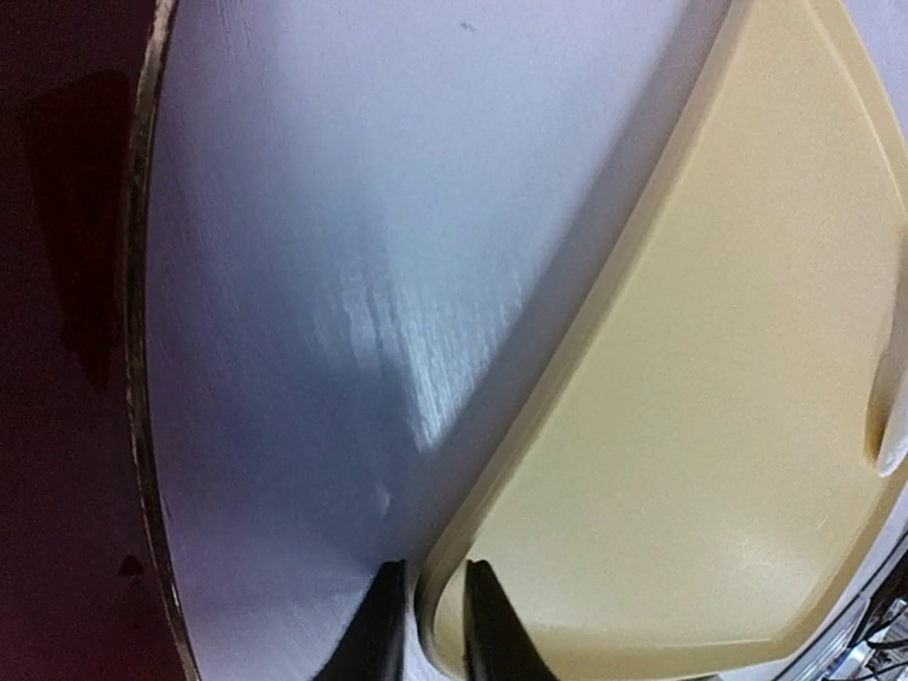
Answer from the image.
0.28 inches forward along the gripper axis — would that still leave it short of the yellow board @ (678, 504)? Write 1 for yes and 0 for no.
1
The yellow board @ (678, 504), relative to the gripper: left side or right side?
right
